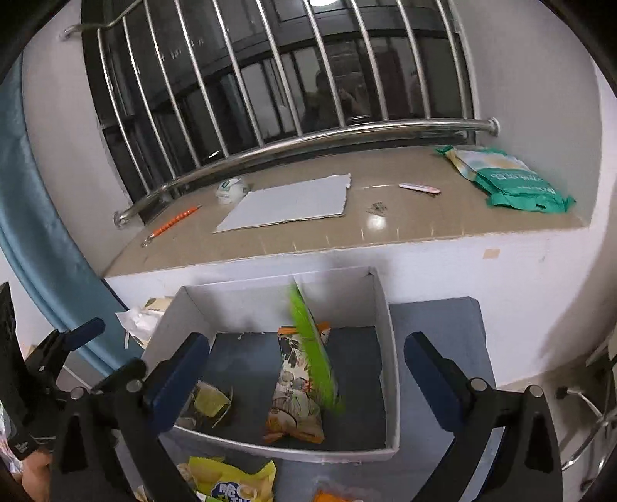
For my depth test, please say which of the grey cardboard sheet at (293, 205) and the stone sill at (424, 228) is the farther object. grey cardboard sheet
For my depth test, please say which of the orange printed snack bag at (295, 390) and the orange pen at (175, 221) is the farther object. orange pen
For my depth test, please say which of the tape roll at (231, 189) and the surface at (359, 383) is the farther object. tape roll at (231, 189)
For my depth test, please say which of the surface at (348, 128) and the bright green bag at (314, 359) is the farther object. surface at (348, 128)
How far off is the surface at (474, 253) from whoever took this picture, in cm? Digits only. 27.7
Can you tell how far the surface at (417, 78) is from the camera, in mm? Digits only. 445
